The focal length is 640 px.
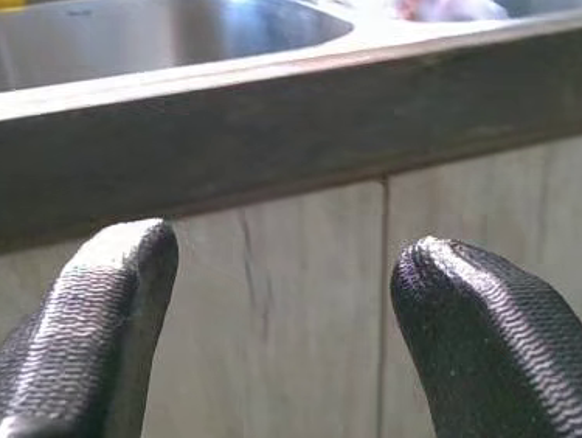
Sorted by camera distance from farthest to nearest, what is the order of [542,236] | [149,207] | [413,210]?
[542,236]
[413,210]
[149,207]

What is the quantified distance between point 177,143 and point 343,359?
0.824 feet

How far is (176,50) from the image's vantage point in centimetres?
83.1

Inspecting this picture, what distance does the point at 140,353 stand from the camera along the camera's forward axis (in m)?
0.076

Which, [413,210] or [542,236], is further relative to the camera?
[542,236]

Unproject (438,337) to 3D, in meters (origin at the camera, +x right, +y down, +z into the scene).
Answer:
(0.020, 0.016, 0.091)

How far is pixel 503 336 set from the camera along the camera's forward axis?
74 millimetres

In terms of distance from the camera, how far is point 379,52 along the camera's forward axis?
42.2cm

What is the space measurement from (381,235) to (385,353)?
120mm

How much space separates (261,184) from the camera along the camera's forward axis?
0.418m

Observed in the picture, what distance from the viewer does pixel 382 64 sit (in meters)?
0.404

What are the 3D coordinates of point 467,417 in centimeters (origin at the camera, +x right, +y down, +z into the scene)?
(2.2, 2.4, 8.1)

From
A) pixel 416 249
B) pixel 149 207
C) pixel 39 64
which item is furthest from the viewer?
pixel 39 64

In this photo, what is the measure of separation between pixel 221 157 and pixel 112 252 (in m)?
0.318

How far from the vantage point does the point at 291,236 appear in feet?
1.513

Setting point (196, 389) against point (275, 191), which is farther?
point (196, 389)

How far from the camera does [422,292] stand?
0.316 feet

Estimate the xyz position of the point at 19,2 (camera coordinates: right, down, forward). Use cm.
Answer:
(-34.6, -27.6, 76.9)

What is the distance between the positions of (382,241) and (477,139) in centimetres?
10.3

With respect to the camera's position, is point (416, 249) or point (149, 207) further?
point (149, 207)

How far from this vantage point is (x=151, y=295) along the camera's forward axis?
0.269 feet

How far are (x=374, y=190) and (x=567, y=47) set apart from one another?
16.5cm

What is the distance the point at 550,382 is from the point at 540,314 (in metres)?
0.010
